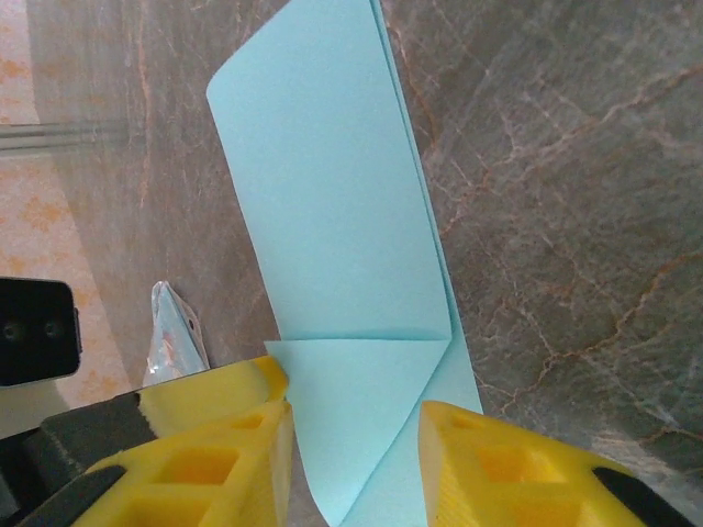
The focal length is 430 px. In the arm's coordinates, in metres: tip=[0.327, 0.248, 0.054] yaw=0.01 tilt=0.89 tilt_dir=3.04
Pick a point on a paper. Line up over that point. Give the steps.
Paper: pixel (331, 186)
Spot straight below the gripper: (461, 361)
Offset right in the image ≈ -0.054 m
Offset up in the image ≈ 0.039 m
Image right, in the arm's axes = (cos(yaw), sin(yaw)) = (cos(0.01), sin(0.01)) = (1.000, 0.010)
Image up, in the arm's axes = (-sin(yaw), cos(yaw)) = (-0.010, 1.000)
Move = offset right × image right + offset up × image up = -0.054 × (1.000, 0.010) + 0.039 × (-0.010, 1.000) = (-0.054, 0.038) m
Goal = tip + move = (0.327, 0.248) + (-0.054, 0.038) = (0.273, 0.286) m
Length of the move = √((-0.054)² + 0.038²) = 0.066 m
Lined up before moving (within 0.02 m)? 0.066 ≥ 0.02, so no
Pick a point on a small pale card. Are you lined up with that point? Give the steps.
Small pale card: pixel (176, 331)
Spot straight below the gripper: (461, 361)
Offset right in the image ≈ -0.231 m
Offset up in the image ≈ -0.092 m, after correcting for the viewing angle (in raw pixels, the point is above the landing spot)
Image right, in the arm's axes = (cos(yaw), sin(yaw)) = (cos(0.01), sin(0.01)) = (1.000, 0.010)
Image up, in the arm's axes = (-sin(yaw), cos(yaw)) = (-0.010, 1.000)
Move = offset right × image right + offset up × image up = -0.231 × (1.000, 0.010) + (-0.092) × (-0.010, 1.000) = (-0.230, -0.094) m
Goal = tip + move = (0.327, 0.248) + (-0.230, -0.094) = (0.097, 0.154) m
Length of the move = √((-0.230)² + (-0.094)²) = 0.248 m
Lined up (within 0.02 m)? 0.248 ≥ 0.02, so no
